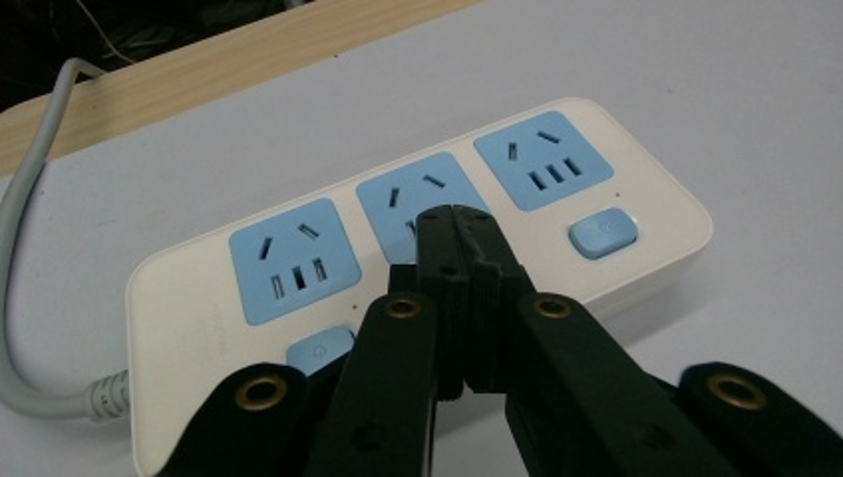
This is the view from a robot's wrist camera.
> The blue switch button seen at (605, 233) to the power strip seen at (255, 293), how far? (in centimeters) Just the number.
9.9
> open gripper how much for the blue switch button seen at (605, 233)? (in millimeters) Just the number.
12
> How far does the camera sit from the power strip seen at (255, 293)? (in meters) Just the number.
0.122
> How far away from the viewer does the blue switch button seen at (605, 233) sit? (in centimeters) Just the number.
12.0
